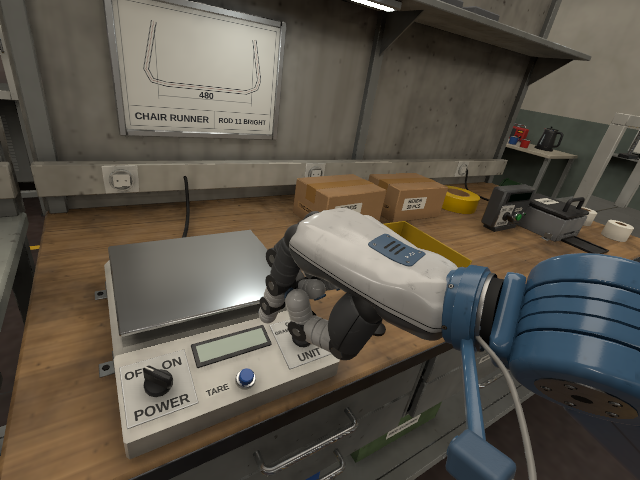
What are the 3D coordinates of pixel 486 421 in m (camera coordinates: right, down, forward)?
(0.674, 0.735, 1.367)

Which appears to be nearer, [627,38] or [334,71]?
[334,71]

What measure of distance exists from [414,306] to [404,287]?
0.60 inches

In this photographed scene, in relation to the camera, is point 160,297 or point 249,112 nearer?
point 160,297

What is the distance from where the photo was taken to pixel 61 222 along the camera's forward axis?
0.849 metres

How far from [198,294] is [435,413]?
3.880 feet

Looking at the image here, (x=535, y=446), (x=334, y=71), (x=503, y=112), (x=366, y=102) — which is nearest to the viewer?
(x=334, y=71)

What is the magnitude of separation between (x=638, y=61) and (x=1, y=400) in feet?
16.878

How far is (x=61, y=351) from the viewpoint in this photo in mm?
511

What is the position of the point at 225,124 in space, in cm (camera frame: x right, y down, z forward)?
(-28.6, -34.9, 102.2)

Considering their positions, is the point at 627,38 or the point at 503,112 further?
the point at 627,38

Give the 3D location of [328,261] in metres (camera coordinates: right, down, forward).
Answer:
(0.007, 0.017, 0.266)

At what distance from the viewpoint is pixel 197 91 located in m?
0.942

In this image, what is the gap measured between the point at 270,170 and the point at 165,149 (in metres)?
0.316

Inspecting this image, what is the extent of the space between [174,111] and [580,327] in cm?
101.1

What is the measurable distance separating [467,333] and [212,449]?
14.56 inches

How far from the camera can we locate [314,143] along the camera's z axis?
1.218m

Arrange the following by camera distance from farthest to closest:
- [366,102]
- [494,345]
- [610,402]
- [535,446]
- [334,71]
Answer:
[535,446]
[366,102]
[334,71]
[494,345]
[610,402]

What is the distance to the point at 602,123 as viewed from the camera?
3.431m

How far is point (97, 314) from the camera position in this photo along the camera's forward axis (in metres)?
0.589

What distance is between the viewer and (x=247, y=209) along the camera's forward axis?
1.088 metres

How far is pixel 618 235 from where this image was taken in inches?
52.00

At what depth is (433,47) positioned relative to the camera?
51.11 inches
